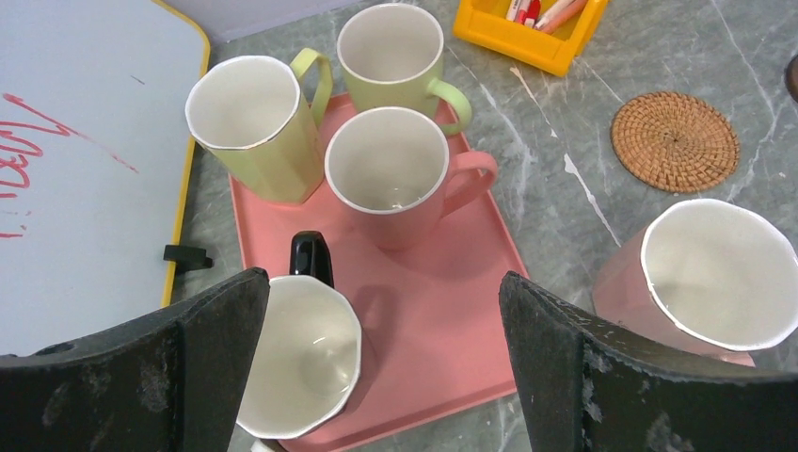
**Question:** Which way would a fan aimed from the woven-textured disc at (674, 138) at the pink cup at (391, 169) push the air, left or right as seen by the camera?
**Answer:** left

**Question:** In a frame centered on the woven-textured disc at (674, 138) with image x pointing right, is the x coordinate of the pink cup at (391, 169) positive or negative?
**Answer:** negative

